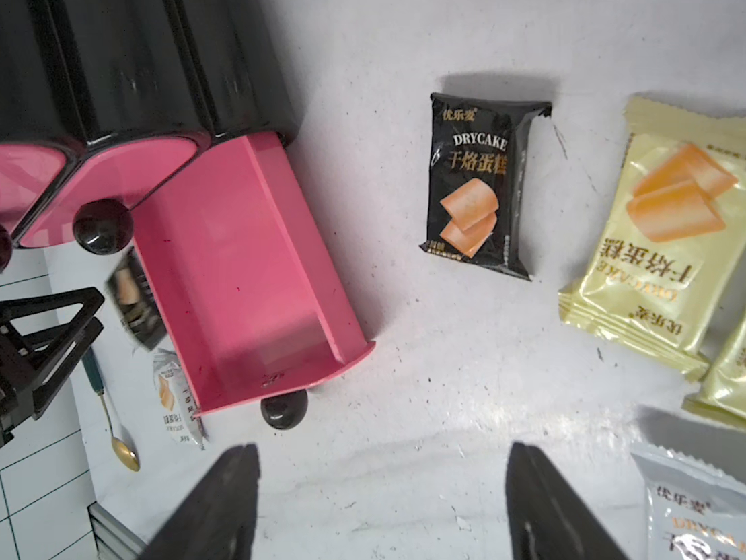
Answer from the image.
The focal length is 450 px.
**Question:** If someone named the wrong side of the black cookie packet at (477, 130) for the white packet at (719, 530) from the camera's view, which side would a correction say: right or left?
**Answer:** right

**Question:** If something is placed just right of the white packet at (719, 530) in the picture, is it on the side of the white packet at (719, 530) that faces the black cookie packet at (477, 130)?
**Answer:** no

